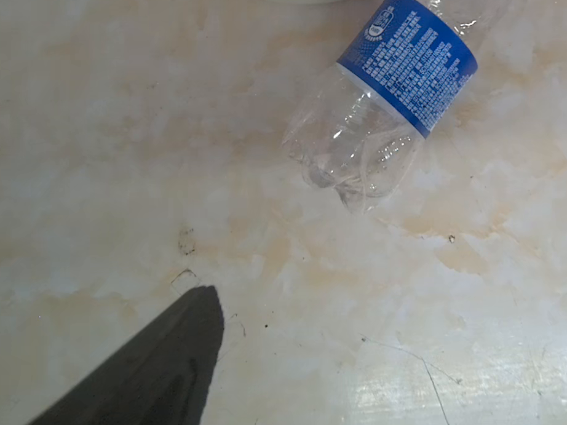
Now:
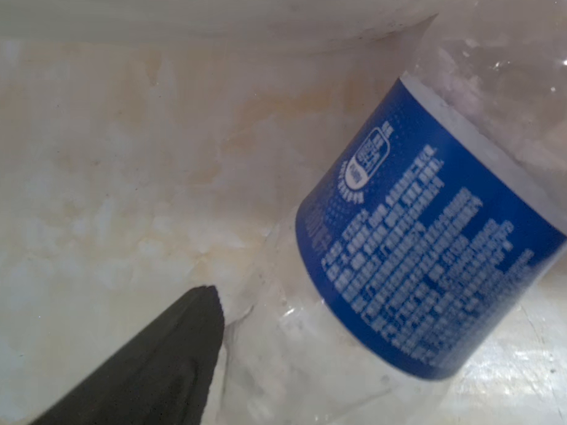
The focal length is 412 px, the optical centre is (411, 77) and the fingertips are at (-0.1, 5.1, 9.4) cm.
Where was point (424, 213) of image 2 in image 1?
[412, 39]
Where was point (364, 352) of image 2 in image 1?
[384, 112]
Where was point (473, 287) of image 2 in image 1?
[434, 74]
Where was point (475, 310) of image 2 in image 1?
[434, 87]
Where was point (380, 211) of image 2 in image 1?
[391, 41]
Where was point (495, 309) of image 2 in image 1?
[443, 89]
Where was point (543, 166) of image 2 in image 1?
[463, 20]
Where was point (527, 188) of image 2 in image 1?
[456, 28]
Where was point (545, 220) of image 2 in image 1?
[465, 45]
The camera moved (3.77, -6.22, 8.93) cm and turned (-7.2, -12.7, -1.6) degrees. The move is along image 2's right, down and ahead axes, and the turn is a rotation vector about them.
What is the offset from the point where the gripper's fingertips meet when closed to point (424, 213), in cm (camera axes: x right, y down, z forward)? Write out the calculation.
In image 1: (412, 39)
Lens distortion: small
Corrected for the turn = (412, 39) rotated by (7.2, 12.7, 1.6) degrees = (508, -15)
Disparity in y = -15 − 213 = -228 px
Pixels from centre = -15 − 77 = -92 px
Depth = (focal length × move down − pixels from centre × move ahead) ÷ disparity = (412 × (-6.22) − (-92) × 8.93) ÷ (-228) = (-2562.64 − (-821.56)) ÷ (-228) = -1741.08 ÷ (-228) = 7.6 cm
Right of the camera = (x − centre x) × depth ÷ focal length = (424 − 411) × 7.6 ÷ 412 = 0.2 cm
Down from the camera = (y − centre y) × depth ÷ focal length = (213 − 77) × 7.6 ÷ 412 = 2.5 cm
Offset = (right, down, depth) − fingertips = (0.2, 2.5, 7.6) − (-0.1, 5.1, 9.4) = (0.3, -2.6, -1.8) cm
If I closed now, would that point be between the fingertips? no
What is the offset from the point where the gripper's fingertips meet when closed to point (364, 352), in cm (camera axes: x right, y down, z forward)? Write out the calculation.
In image 1: (384, 112)
Lens distortion: small
Corrected for the turn = (384, 112) rotated by (7.2, 12.7, 1.6) degrees = (476, 61)
Disparity in y = 61 − 352 = -291 px
Pixels from centre = 61 − 77 = -16 px
Depth = (focal length × move down − pixels from centre × move ahead) ÷ disparity = (412 × (-6.22) − (-16) × 8.93) ÷ (-291) = (-2562.64 − (-142.88)) ÷ (-291) = -2419.76 ÷ (-291) = 8.3 cm
Right of the camera ≈ -0.9 cm
Down from the camera ≈ 5.2 cm
Offset = (right, down, depth) − fingertips = (-0.9, 5.2, 8.3) − (-0.1, 5.1, 9.4) = (-0.8, 0.1, -1.1) cm
If I closed now, would that point be between the fingertips? yes
